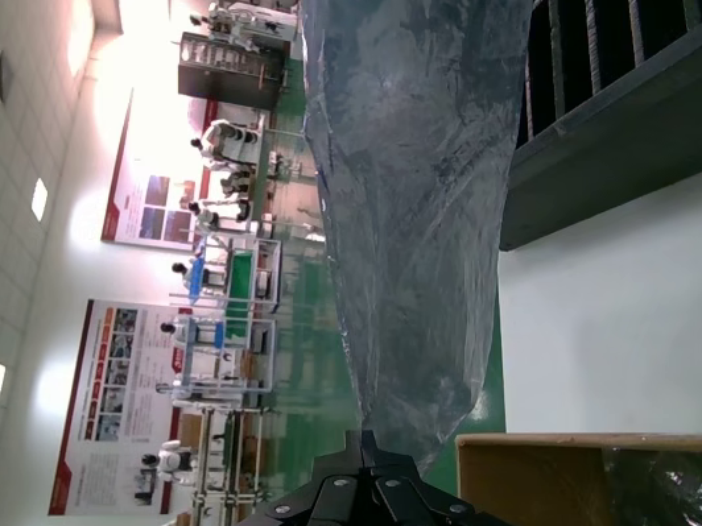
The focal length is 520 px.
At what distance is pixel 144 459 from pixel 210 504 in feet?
3.193

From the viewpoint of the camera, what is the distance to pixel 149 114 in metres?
6.603

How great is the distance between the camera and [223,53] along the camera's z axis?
636.5 cm

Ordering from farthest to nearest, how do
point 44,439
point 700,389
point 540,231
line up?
point 44,439, point 540,231, point 700,389

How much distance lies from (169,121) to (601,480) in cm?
698.5

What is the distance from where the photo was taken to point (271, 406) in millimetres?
5911

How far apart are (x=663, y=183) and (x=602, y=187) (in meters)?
0.048

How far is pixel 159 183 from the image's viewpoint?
6.462 metres

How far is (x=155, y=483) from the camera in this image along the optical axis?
5924mm

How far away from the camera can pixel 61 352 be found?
5976mm

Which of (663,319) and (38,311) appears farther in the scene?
(38,311)

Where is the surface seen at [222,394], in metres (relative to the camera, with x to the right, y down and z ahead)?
(-1.471, 1.507, 5.900)

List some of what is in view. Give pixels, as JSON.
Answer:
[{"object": "bag", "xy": [412, 208]}]

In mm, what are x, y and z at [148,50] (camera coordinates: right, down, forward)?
(-2690, -2823, 6764)

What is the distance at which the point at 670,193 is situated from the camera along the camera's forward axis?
44.1 centimetres

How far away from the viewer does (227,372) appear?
233.17 inches

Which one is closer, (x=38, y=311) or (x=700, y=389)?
(x=700, y=389)

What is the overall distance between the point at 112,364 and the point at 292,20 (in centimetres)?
446.5
